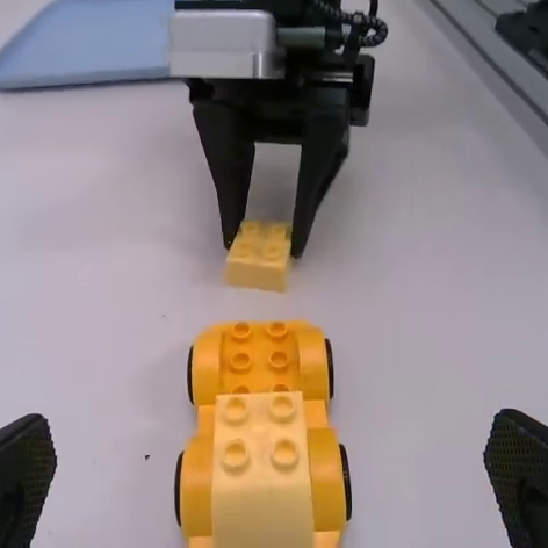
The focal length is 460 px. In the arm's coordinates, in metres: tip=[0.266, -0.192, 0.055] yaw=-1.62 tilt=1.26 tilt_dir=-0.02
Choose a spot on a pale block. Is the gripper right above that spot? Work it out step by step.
Pale block: at (261, 471)
Where the gripper would land: (290, 532)
Gap right in the picture ~ -0.008 m
Gap up in the picture ~ 0.016 m
Picture right, in the arm's axes = (cos(yaw), sin(yaw)) = (cos(-1.62), sin(-1.62)) = (-0.049, -0.999)
Picture up, in the arm's axes = (-sin(yaw), cos(yaw)) = (0.999, -0.049)
Move = gap right * picture right + gap up * picture up = -0.008 * (-0.049, -0.999) + 0.016 * (0.999, -0.049) = (0.016, 0.007) m
New position = tip + move = (0.266, -0.192) + (0.016, 0.007) = (0.282, -0.185) m
Distance to move = sqrt(0.016**2 + 0.007**2) = 0.017 m
Lined up (within 0.02 m)? 0.017 < 0.02, so yes
